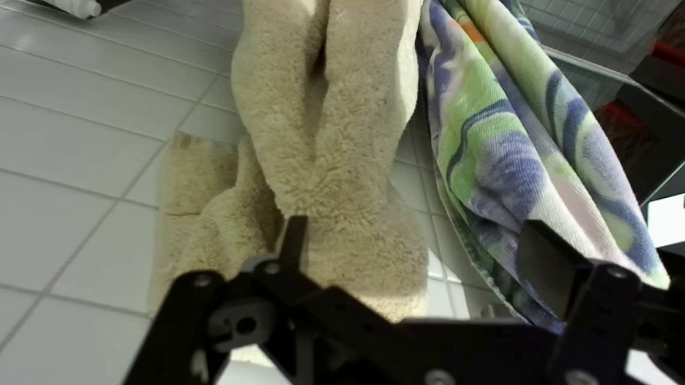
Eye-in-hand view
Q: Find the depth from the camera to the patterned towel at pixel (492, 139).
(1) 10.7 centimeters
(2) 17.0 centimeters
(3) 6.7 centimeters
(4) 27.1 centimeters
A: (4)
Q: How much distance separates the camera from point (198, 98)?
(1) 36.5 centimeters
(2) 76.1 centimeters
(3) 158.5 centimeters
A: (1)
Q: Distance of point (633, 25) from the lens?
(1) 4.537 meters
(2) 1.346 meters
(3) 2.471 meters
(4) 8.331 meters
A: (2)
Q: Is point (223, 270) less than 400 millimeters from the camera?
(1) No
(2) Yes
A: (2)
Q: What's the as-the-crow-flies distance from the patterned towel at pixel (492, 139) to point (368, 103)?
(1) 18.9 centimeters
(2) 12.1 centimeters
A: (2)
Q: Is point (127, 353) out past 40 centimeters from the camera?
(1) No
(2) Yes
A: (1)
